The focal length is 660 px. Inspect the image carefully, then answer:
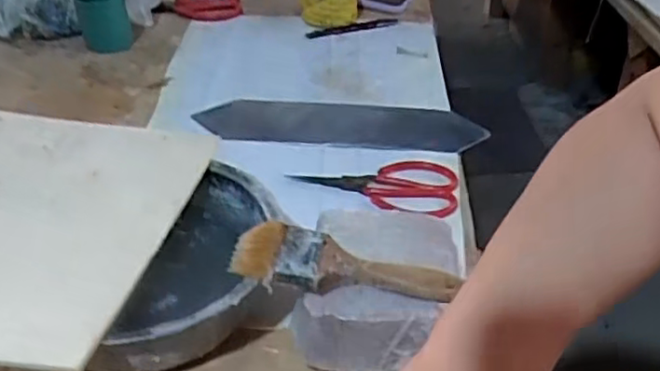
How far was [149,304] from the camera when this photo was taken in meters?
0.470

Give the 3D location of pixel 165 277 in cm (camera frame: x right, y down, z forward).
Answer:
(-12.0, 6.8, 49.2)

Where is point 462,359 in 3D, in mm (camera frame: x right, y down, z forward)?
(61, 79, 293)

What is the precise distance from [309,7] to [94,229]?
62.0cm

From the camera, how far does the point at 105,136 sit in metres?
0.623

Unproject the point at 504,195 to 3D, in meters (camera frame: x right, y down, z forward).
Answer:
(0.474, 0.028, 1.776)

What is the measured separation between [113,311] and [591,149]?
0.319 m

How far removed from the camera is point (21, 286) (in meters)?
0.468

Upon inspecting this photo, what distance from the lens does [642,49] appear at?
4.955 feet

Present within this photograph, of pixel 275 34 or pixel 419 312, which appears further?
pixel 275 34

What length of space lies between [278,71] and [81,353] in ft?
1.802

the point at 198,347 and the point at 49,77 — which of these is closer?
the point at 198,347

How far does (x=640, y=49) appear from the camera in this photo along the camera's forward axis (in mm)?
1511

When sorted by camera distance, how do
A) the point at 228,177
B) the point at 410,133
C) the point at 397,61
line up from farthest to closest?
the point at 397,61, the point at 410,133, the point at 228,177

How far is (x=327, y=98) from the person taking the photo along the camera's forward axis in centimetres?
85.3

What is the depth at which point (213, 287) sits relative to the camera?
49.9 centimetres

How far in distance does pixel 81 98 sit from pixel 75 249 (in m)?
0.405

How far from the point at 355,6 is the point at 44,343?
0.774 m

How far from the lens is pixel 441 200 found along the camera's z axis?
2.208 ft

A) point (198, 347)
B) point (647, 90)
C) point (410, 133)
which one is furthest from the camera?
point (410, 133)

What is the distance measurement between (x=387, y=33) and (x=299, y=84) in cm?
22.1

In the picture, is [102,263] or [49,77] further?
[49,77]

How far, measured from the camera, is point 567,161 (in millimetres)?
364
